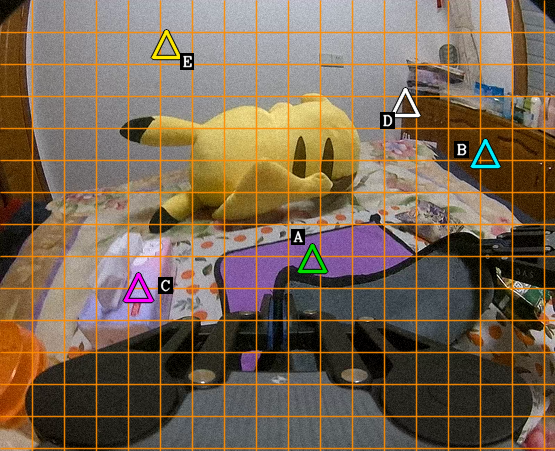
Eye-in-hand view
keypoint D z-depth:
157 centimetres
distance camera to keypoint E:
104 centimetres
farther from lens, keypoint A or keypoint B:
keypoint B
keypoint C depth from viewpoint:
25 centimetres
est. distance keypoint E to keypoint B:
189 centimetres
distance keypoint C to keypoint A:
24 centimetres
